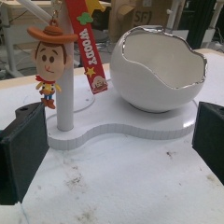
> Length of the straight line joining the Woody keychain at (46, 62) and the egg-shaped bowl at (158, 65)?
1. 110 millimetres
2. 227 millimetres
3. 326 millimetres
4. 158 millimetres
2
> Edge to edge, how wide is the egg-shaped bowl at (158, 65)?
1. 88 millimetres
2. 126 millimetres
2
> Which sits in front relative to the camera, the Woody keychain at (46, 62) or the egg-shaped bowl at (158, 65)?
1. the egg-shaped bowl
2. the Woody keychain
2
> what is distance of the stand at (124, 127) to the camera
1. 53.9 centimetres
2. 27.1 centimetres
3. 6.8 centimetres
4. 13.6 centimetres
2
